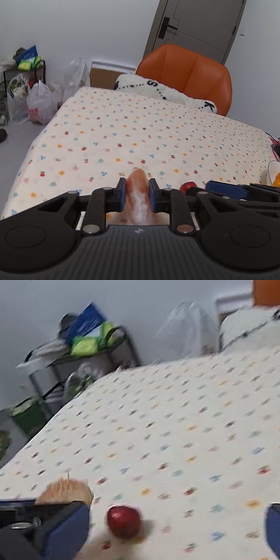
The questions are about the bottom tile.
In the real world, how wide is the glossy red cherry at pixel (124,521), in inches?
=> Approximately 0.9 in.
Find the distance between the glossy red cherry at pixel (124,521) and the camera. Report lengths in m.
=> The depth is 0.239 m.
